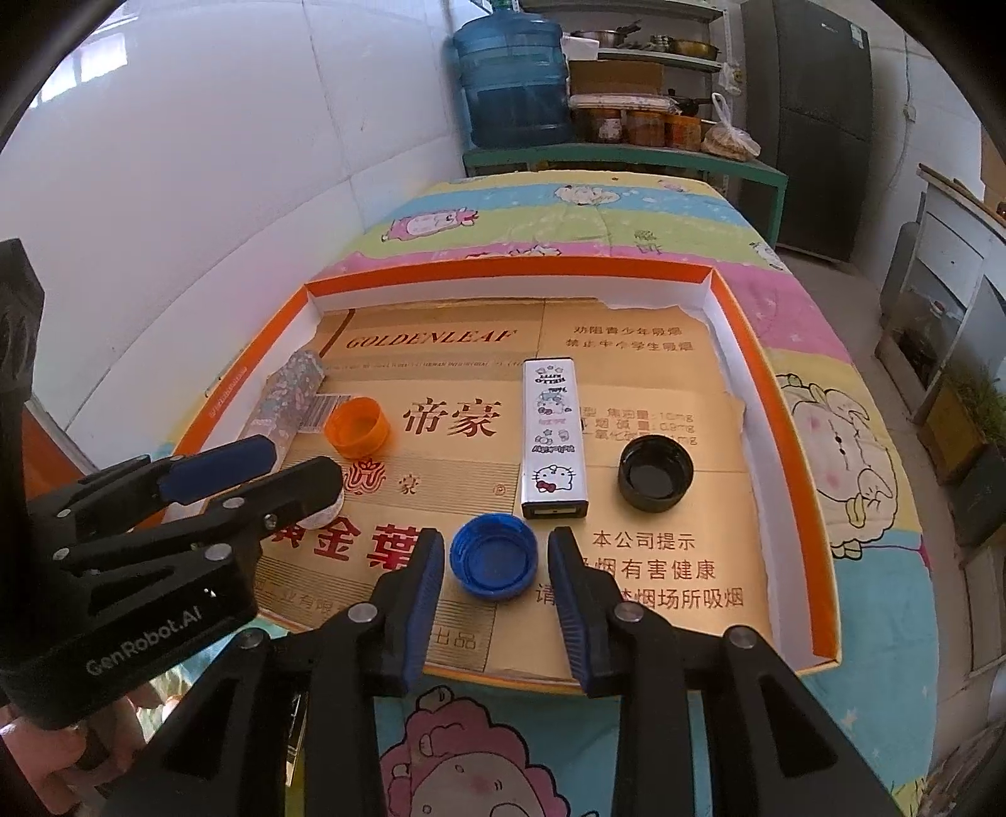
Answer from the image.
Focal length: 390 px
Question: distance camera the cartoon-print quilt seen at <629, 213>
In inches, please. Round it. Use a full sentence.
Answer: The depth of the cartoon-print quilt seen at <629, 213> is 14 in.

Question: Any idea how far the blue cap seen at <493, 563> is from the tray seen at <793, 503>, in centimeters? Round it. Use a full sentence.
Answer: The straight-line distance between the blue cap seen at <493, 563> and the tray seen at <793, 503> is 12 cm.

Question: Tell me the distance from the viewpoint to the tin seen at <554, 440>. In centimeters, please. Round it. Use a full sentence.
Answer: Seen from the camera, the tin seen at <554, 440> lies at a depth of 15 cm.

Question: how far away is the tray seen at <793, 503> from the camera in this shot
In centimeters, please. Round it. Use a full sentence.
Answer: From the viewpoint of this photo, the tray seen at <793, 503> is 11 cm away.

